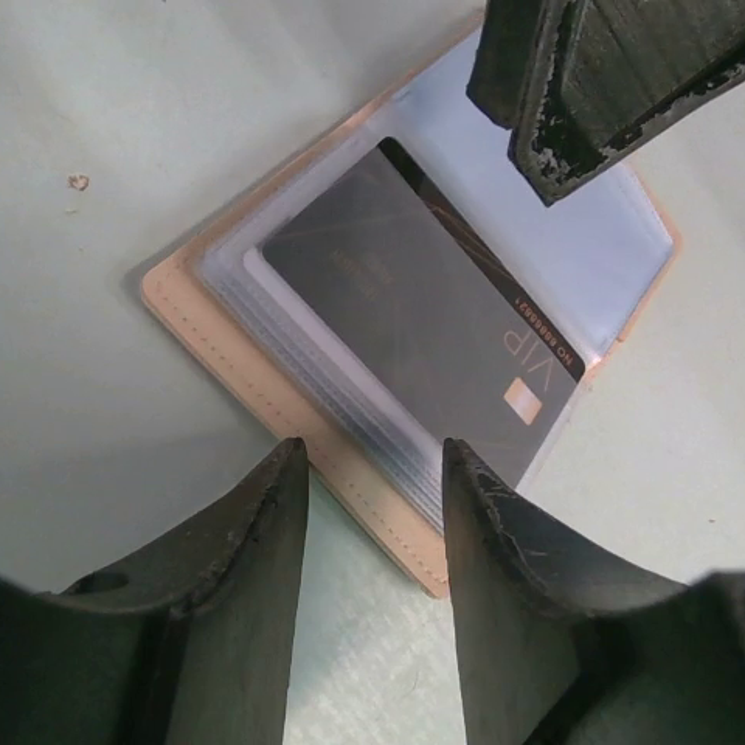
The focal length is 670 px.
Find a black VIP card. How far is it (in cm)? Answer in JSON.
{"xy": [379, 255], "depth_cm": 16.7}
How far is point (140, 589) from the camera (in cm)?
7.0
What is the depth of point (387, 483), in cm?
15.8
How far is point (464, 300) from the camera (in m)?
0.18
